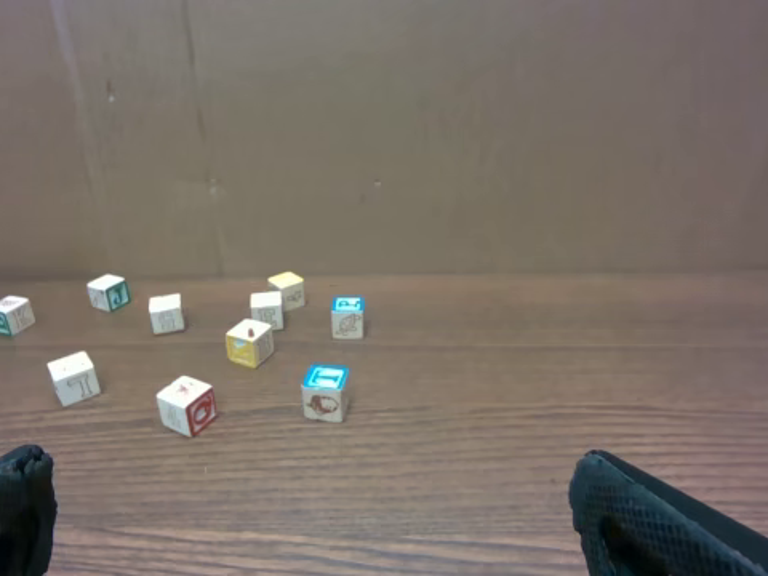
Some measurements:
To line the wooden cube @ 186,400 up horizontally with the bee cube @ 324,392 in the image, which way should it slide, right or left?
Right
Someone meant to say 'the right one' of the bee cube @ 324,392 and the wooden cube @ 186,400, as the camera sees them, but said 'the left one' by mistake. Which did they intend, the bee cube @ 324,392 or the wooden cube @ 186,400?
The bee cube
